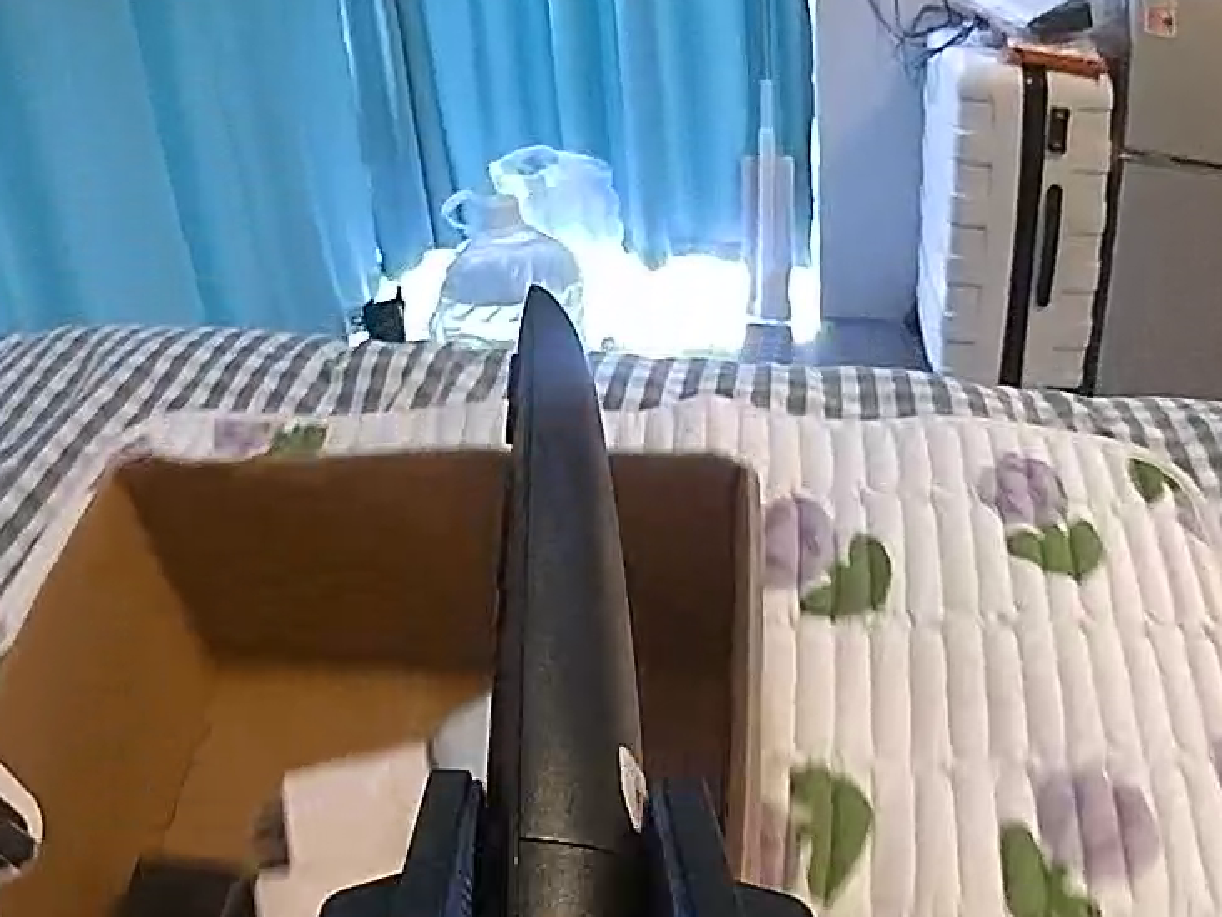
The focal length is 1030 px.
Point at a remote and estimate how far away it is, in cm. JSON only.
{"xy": [563, 752], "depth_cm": 11.5}
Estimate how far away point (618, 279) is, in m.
2.122
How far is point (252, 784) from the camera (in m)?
0.370
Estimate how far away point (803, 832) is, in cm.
33.4
